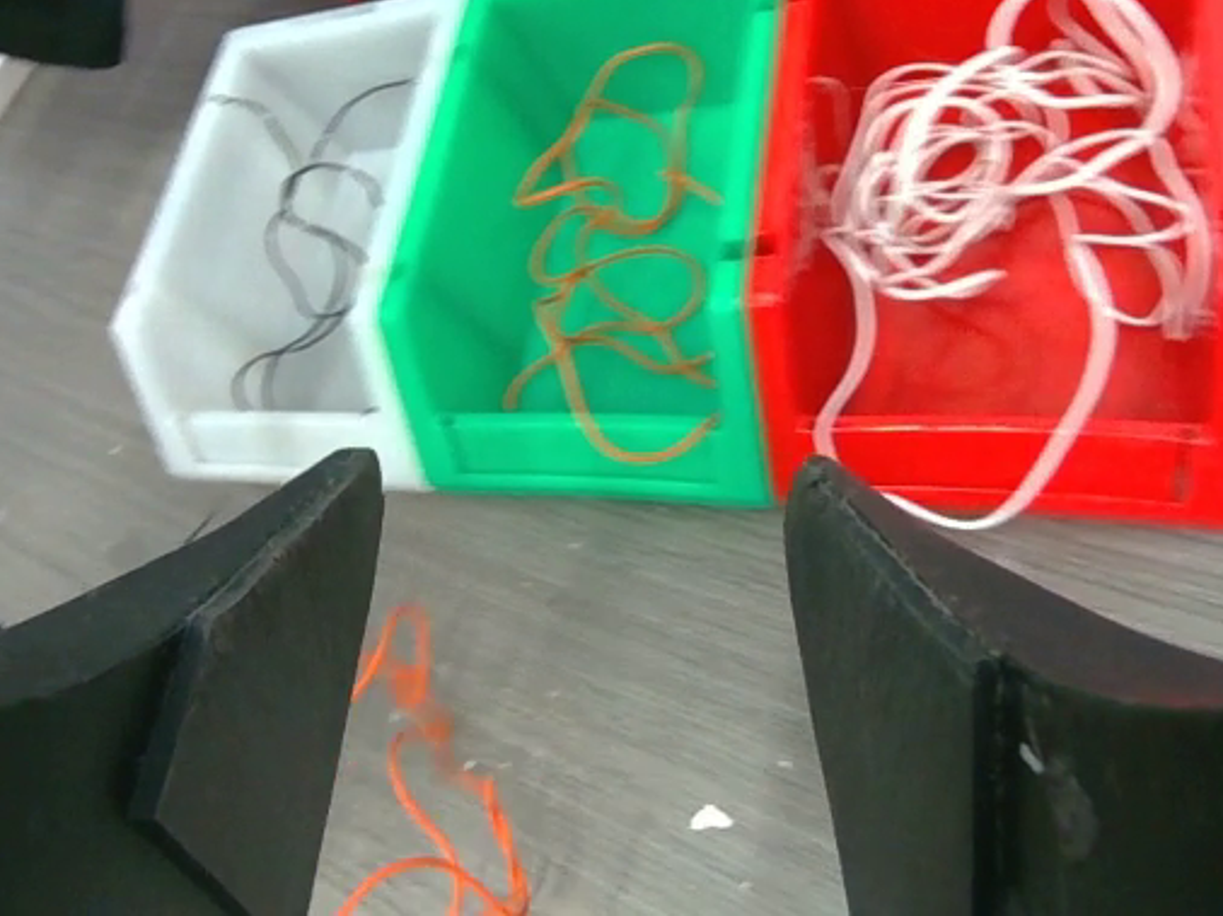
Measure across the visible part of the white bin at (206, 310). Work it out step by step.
Physical size ≈ 18.5 cm
Edge pixels: (261, 481), (300, 17)
Apparent size = √((300 - 261)² + (481 - 17)²) = 466 px
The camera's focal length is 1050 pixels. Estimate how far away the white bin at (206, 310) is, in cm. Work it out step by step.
Distance from the camera = focal length · physical size / apparent size = 1050 · 18.5 / 466 = 41.7 cm
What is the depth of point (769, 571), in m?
0.326
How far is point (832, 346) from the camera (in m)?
0.314
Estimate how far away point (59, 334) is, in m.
0.526
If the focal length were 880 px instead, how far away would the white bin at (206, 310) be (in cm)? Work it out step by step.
Distance from the camera = focal length · physical size / apparent size = 880 · 18.5 / 466 = 34.9 cm
